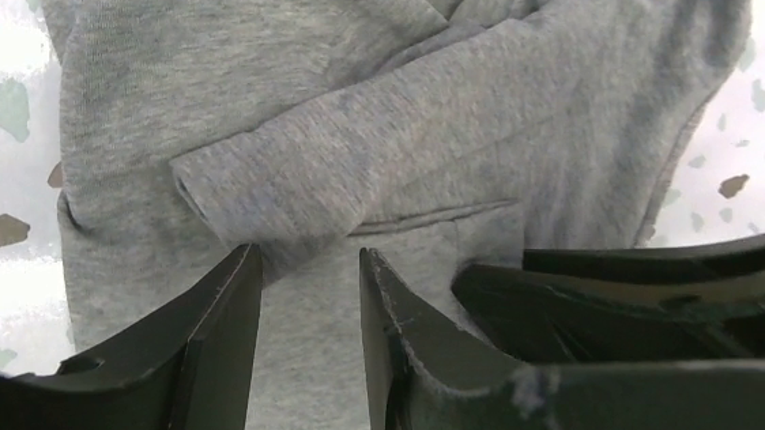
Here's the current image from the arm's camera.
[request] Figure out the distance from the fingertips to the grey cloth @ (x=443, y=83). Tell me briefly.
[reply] I'd put it at 7.3 centimetres.
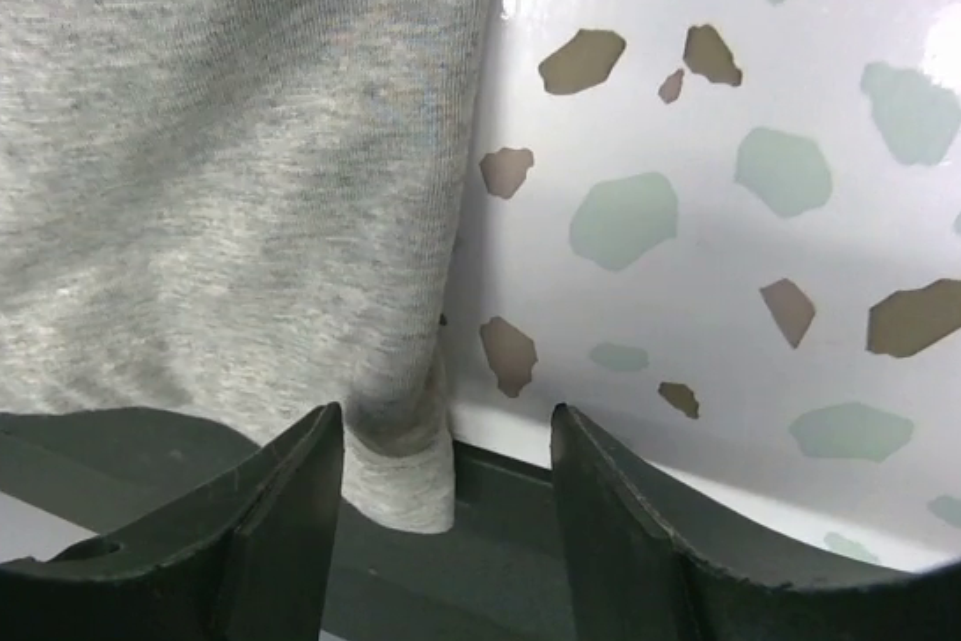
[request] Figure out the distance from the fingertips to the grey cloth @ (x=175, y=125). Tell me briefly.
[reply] I'd put it at 7.8 centimetres.
